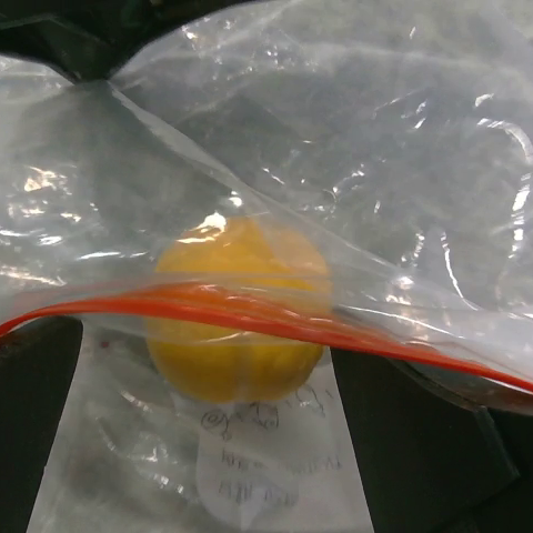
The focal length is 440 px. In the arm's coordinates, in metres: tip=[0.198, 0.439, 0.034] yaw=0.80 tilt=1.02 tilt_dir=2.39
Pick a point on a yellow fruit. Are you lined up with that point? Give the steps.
Yellow fruit: pixel (218, 365)
Where the gripper would land if lowered straight down: (202, 318)
Offset right in the image ≈ 0.006 m
Offset up in the image ≈ -0.015 m
Image right, in the arm's axes = (cos(yaw), sin(yaw)) = (cos(0.80), sin(0.80)) = (0.697, 0.717)
Image up, in the arm's axes = (-sin(yaw), cos(yaw)) = (-0.717, 0.697)
Move = offset right * image right + offset up * image up = 0.006 * (0.697, 0.717) + (-0.015) * (-0.717, 0.697) = (0.015, -0.006) m
Target = tip + move = (0.198, 0.439) + (0.015, -0.006) = (0.213, 0.433) m
Length of the move = sqrt(0.015^2 + (-0.006)^2) = 0.016 m
Lined up (within 0.02 m)? 0.016 < 0.02, so yes
